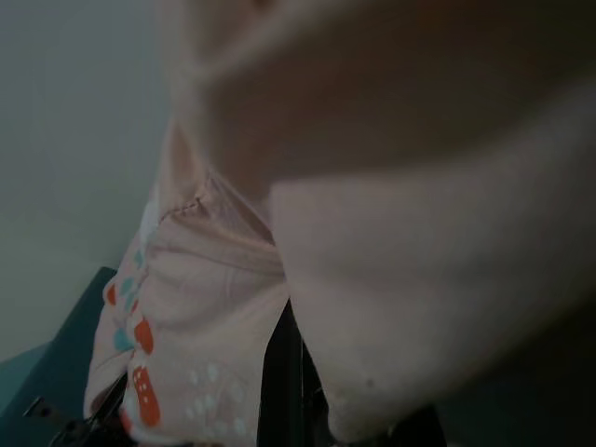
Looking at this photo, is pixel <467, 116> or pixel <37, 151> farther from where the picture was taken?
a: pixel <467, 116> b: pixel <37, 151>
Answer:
b: pixel <37, 151>
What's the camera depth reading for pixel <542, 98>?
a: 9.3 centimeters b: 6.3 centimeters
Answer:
b: 6.3 centimeters
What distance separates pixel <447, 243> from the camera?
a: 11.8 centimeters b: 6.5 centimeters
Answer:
b: 6.5 centimeters
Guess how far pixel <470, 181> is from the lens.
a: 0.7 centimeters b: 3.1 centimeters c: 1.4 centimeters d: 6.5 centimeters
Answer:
d: 6.5 centimeters
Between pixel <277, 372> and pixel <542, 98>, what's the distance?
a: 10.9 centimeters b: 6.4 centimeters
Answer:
b: 6.4 centimeters
